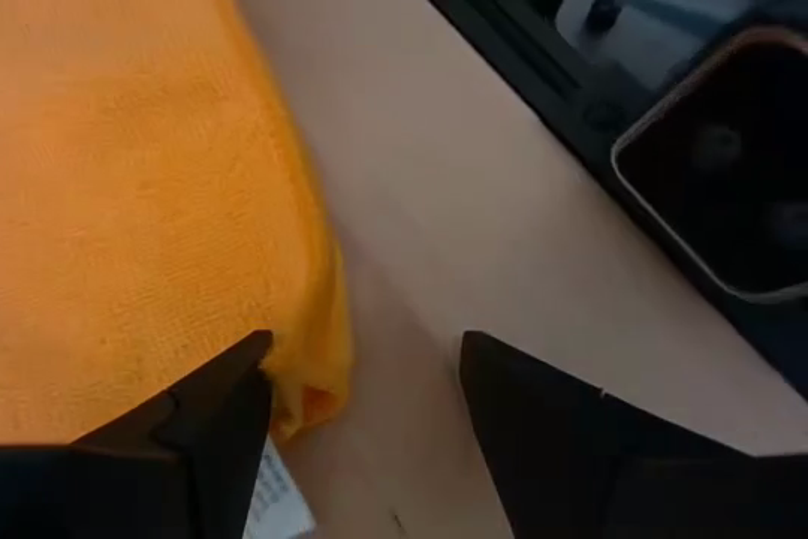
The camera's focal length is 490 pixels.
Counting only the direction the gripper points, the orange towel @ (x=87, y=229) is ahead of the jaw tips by 24 millimetres.
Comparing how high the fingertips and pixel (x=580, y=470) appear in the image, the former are higher.
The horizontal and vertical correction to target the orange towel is 73 millimetres to the left and 24 millimetres up.
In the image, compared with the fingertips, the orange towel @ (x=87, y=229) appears higher.
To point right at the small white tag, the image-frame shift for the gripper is down.
